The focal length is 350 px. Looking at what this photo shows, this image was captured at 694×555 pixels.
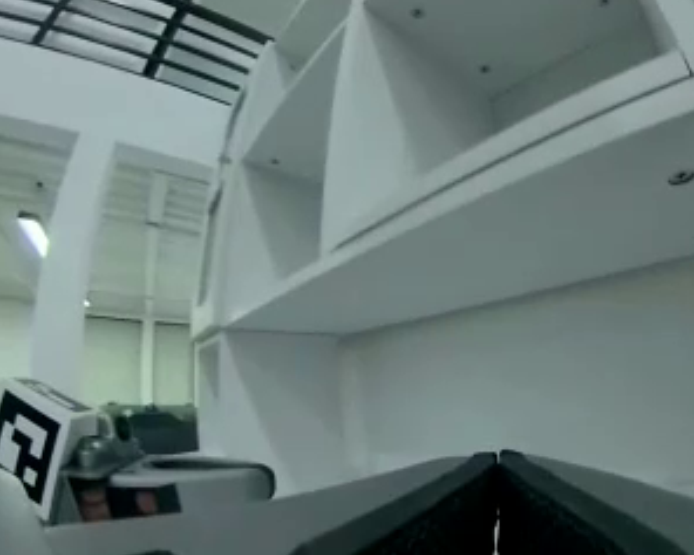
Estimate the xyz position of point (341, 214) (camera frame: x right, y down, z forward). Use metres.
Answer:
(-0.006, -0.052, 0.308)

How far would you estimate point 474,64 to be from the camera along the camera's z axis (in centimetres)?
42.1

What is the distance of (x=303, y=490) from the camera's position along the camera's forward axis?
636 mm

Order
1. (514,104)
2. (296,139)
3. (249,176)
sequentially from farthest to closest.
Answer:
(249,176), (296,139), (514,104)

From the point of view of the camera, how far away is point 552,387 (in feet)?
1.196

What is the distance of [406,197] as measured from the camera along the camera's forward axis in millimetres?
219

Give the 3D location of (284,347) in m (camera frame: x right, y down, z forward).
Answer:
(-0.117, 0.128, 0.694)

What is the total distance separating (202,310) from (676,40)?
0.802 m

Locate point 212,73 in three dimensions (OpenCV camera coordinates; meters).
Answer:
(-1.017, -1.363, 2.427)

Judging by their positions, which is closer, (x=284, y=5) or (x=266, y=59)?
(x=266, y=59)

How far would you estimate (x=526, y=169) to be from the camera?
146 mm

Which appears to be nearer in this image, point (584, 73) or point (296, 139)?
point (584, 73)

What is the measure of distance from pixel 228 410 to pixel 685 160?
26.94 inches

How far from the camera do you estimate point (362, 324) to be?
2.045 ft

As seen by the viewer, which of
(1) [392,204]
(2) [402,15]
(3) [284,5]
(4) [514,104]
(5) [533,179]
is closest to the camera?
(5) [533,179]

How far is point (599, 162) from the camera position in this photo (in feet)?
0.409

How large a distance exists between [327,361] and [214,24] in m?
2.835

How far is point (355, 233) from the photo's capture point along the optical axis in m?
0.269

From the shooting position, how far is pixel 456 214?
19.3 cm

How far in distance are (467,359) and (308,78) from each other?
468mm

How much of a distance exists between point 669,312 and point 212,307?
68.2cm

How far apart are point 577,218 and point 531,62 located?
346 millimetres
